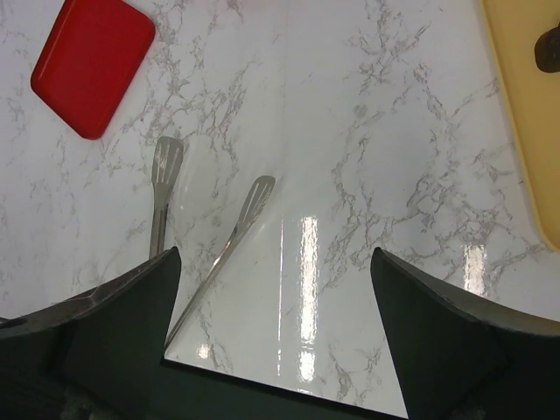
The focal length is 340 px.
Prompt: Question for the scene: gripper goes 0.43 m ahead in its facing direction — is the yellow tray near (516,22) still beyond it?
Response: No.

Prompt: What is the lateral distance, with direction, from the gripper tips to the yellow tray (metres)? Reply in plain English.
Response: The side offset from the fingertips to the yellow tray works out to 0.201 m to the right.

